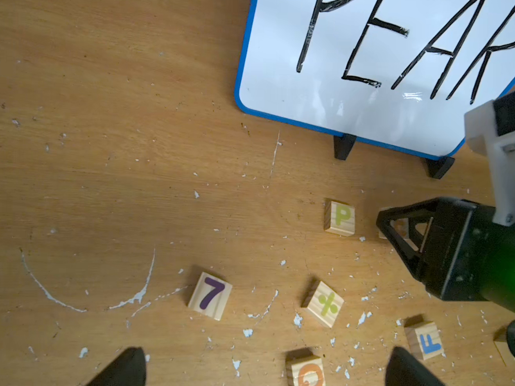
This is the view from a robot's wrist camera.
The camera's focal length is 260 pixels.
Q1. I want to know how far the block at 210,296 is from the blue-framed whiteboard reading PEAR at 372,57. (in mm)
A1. 266

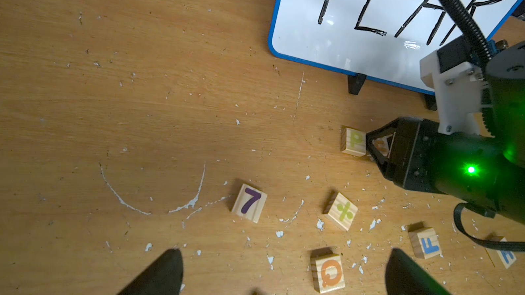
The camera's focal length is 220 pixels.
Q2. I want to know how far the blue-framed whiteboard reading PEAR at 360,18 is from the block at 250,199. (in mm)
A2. 246

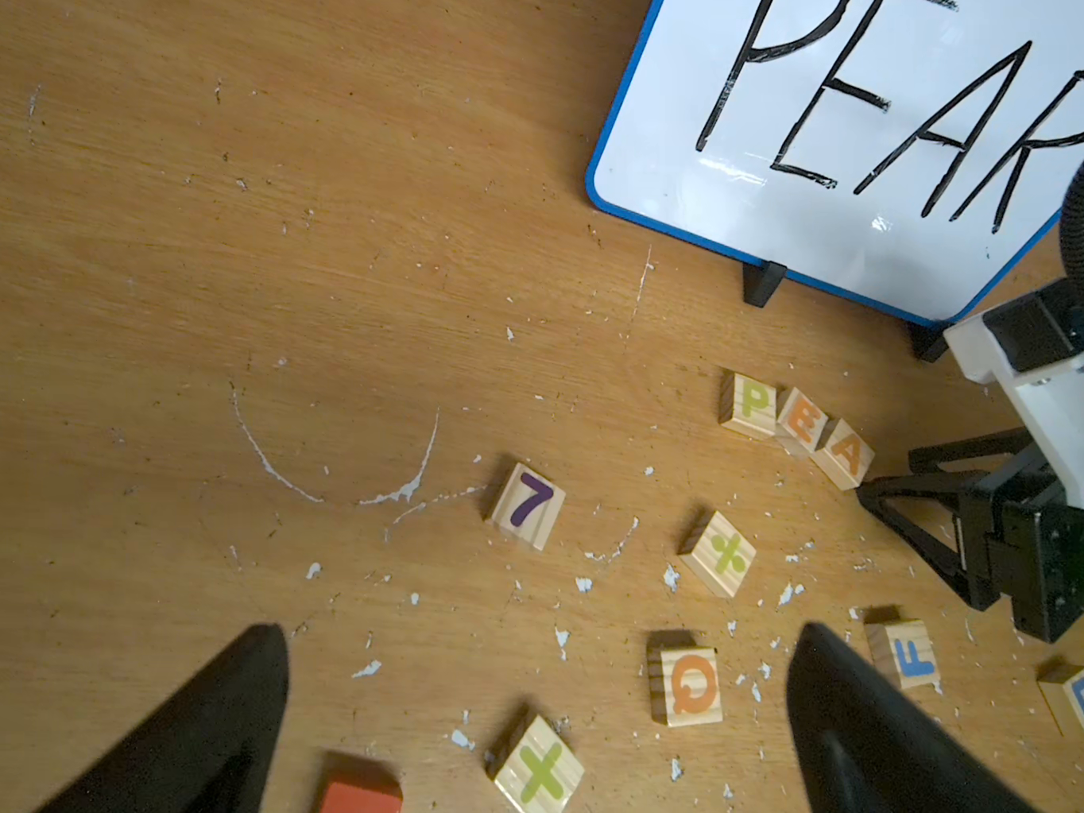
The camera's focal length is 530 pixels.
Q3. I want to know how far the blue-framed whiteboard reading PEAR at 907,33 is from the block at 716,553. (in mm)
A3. 282

